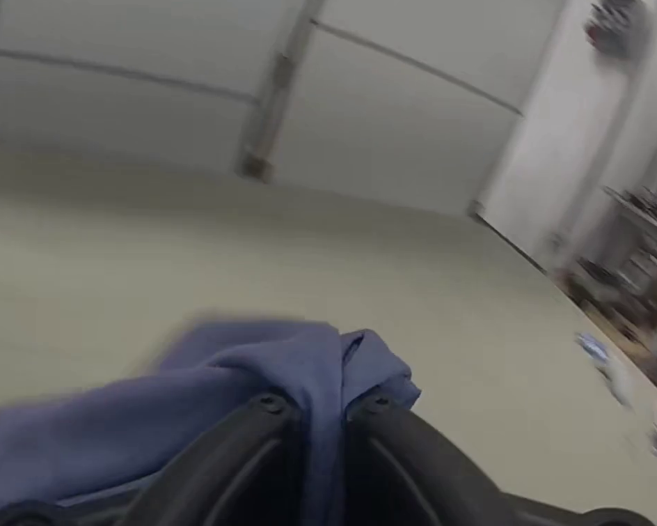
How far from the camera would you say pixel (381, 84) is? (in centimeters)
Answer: That's 133.6 centimeters.
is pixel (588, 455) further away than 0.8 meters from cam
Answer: no
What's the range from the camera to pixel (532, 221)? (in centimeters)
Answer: It's roughly 224.1 centimeters from the lens.
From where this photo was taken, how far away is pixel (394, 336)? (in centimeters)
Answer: Approximately 62.1 centimeters.
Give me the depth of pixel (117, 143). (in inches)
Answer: Roughly 44.8 inches from the viewpoint.
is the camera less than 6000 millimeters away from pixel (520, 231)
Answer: yes
